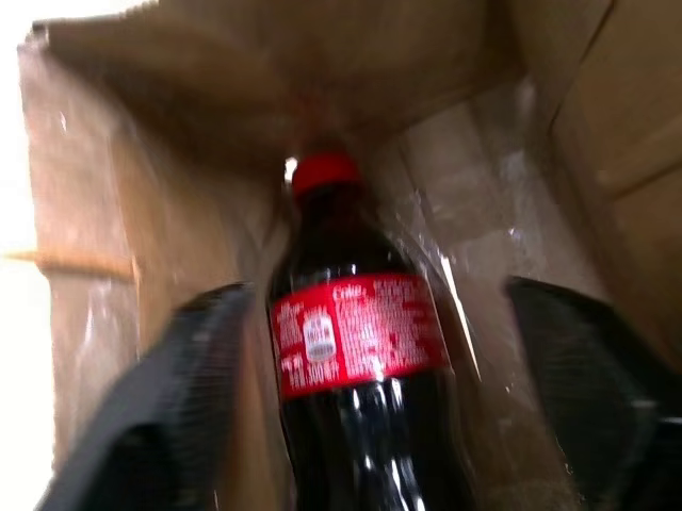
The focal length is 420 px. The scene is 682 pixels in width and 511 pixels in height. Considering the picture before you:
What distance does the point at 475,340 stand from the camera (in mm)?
141

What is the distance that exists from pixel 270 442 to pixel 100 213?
84 mm

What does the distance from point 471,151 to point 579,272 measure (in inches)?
2.30

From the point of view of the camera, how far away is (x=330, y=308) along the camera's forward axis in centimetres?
11.9

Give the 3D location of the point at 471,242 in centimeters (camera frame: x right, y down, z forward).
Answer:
(4.9, -0.5, 15.3)

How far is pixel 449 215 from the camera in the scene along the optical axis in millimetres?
157

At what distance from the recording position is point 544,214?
145 millimetres

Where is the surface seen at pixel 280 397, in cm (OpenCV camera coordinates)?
(-1.6, 4.0, 11.9)

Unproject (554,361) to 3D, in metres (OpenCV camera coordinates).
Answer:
(0.043, 0.021, 0.083)

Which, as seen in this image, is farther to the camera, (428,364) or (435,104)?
(435,104)

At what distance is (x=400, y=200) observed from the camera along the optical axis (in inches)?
6.21

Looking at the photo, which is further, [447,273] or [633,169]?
[447,273]

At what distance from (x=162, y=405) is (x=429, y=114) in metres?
0.14

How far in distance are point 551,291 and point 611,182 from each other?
0.115 feet

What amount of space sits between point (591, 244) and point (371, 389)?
0.08 metres

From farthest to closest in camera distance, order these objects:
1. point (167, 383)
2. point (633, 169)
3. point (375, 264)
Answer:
1. point (375, 264)
2. point (633, 169)
3. point (167, 383)

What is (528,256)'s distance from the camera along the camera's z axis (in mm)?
145

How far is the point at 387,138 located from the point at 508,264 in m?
0.07

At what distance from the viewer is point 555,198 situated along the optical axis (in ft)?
0.47

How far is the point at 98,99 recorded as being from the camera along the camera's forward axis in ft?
0.33

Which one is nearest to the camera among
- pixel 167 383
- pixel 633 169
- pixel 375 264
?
pixel 167 383

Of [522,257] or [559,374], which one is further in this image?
[522,257]

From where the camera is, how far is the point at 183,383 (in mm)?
66
